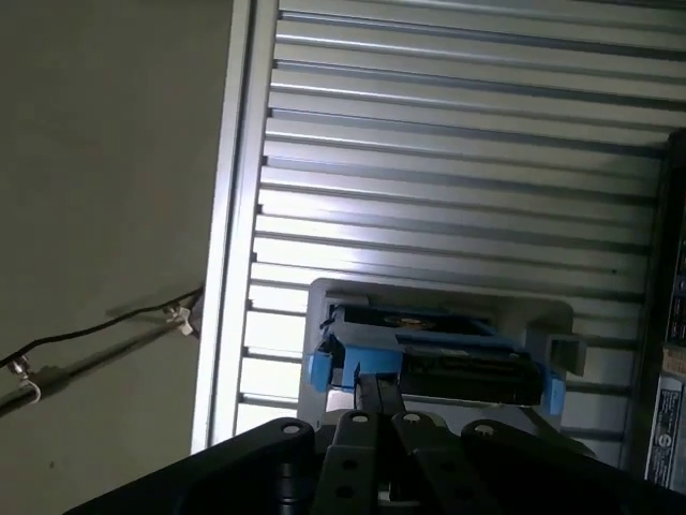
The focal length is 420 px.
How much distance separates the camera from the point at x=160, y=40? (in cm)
The point at x=160, y=40 is at a depth of 113.4 centimeters.

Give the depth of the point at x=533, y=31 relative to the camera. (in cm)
The point at x=533, y=31 appears at a camera distance of 33.8 centimeters.

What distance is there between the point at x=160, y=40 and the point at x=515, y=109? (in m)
The vector from the point at x=160, y=40 to the point at x=515, y=109 has a length of 1.128 meters.

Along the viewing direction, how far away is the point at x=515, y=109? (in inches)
From where the picture was taken, the point at x=515, y=109 is about 13.4 inches away.

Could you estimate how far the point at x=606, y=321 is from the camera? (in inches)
In camera coordinates, the point at x=606, y=321 has a depth of 13.5 inches.

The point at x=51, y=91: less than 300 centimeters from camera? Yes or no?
Yes.

